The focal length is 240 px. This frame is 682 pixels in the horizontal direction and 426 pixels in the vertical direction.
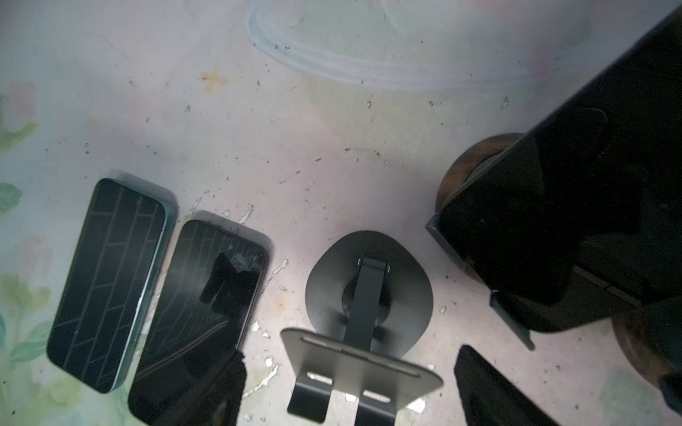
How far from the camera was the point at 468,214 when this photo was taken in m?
0.105

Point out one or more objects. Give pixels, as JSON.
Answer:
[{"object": "empty dark stand", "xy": [363, 306]}]

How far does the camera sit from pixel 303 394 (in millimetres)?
124

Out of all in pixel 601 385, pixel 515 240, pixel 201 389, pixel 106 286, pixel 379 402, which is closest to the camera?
pixel 201 389

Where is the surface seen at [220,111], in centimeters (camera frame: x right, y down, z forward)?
(-10.0, -8.2, 19.0)

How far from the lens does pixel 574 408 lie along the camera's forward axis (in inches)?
5.82

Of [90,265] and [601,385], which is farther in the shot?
[90,265]

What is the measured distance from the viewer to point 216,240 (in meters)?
0.175

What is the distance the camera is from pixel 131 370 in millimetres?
188

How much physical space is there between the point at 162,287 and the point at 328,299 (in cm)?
13.6

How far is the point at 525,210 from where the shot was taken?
0.094 metres

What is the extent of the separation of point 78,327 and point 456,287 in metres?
0.290

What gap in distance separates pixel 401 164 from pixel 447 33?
9.2cm

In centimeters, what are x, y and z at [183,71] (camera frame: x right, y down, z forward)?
(-13.4, -11.6, 19.6)

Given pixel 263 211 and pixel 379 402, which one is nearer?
pixel 379 402

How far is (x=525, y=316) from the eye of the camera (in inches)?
4.21

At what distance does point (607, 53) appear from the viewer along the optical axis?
0.508 feet

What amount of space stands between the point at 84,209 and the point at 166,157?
0.088 meters
